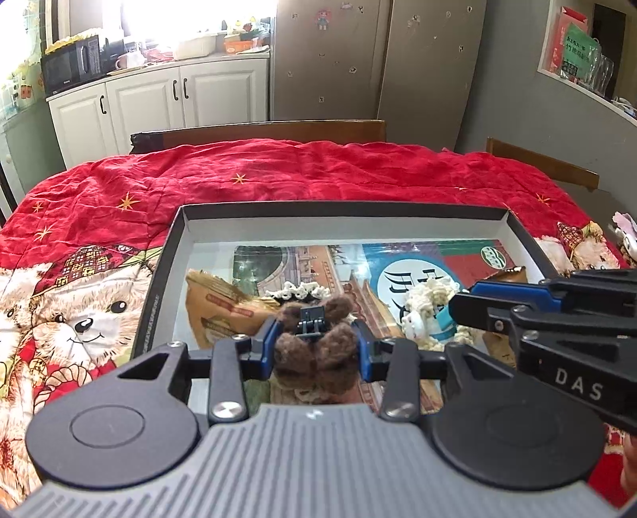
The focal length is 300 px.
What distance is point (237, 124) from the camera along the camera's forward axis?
46.9cm

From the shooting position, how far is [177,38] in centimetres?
109.9

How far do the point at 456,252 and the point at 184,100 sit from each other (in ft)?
5.013

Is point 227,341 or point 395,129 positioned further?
point 395,129

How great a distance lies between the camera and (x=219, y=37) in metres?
1.258

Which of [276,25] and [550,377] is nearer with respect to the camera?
[550,377]

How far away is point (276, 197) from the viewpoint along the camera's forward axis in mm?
299

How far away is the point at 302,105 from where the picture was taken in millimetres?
1101

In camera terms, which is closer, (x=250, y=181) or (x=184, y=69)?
(x=250, y=181)

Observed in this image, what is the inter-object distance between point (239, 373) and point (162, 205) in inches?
10.02

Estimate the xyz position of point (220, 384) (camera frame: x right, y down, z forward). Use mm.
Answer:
(-26, 36, 72)

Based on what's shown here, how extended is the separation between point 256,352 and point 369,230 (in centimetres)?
17.1

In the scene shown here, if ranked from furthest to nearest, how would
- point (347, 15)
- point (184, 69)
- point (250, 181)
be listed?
1. point (184, 69)
2. point (347, 15)
3. point (250, 181)

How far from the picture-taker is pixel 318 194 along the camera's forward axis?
0.305 metres

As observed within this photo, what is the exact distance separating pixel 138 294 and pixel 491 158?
1.806 feet

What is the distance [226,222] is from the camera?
0.760 feet

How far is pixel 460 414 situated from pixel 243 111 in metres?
1.601

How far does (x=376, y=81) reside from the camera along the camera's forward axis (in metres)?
1.058

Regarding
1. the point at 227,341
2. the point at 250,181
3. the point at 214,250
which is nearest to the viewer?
the point at 227,341

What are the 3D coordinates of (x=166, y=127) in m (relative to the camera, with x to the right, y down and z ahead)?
(-0.808, -0.682, 1.355)

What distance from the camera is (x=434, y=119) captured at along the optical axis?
119.3cm

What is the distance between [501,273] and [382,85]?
1.143 metres

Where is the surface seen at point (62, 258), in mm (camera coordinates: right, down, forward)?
(-251, 5, 213)
